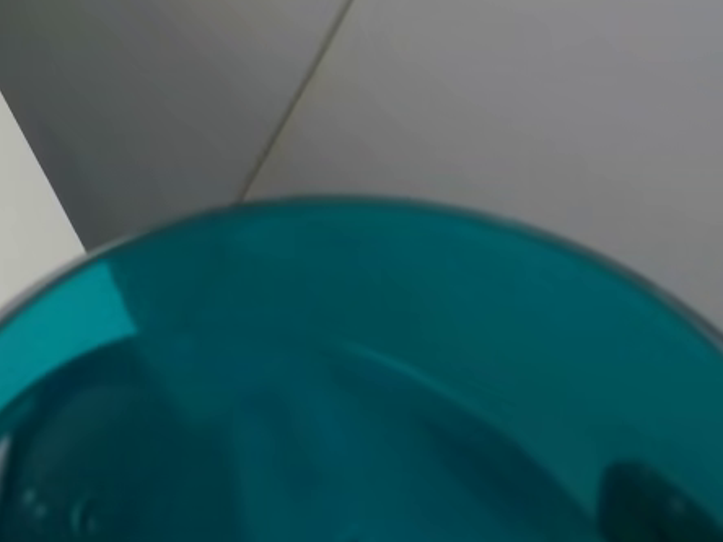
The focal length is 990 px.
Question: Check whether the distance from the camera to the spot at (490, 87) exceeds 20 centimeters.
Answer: yes

